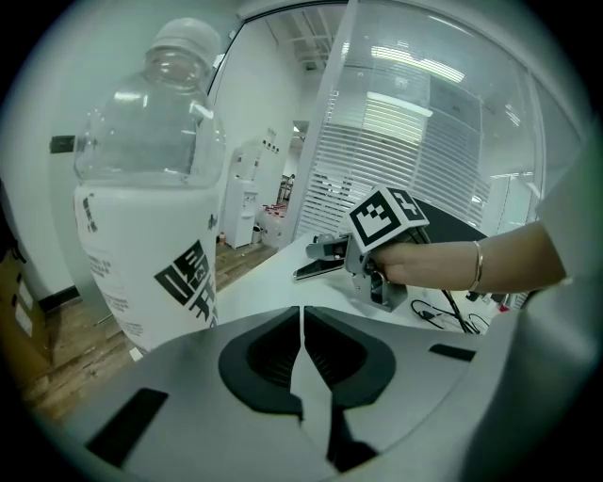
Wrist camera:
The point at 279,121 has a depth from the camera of 189.3 cm.
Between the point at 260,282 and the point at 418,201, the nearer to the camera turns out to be the point at 260,282.
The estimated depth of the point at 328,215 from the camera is 59.0 cm.
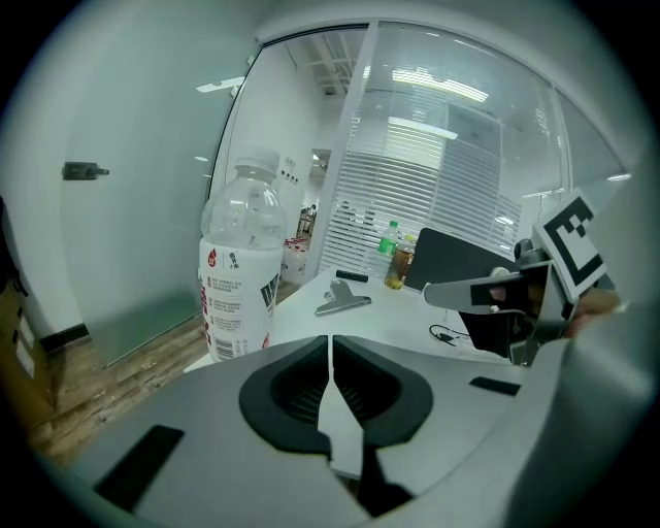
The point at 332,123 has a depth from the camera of 229.2 cm.
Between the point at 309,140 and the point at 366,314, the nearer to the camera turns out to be the point at 366,314.
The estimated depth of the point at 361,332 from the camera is 27.9 cm.
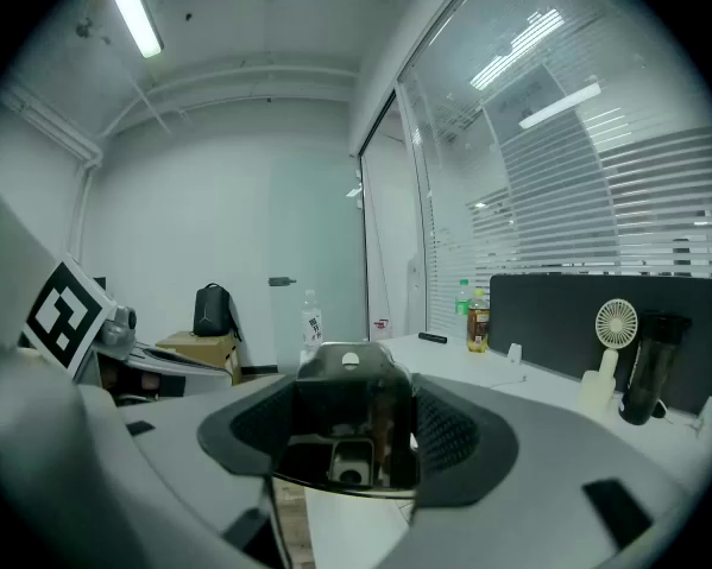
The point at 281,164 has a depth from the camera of 147.1 cm.
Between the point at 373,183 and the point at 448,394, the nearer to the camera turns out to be the point at 448,394.
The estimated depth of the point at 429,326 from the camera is 85.4 cm.
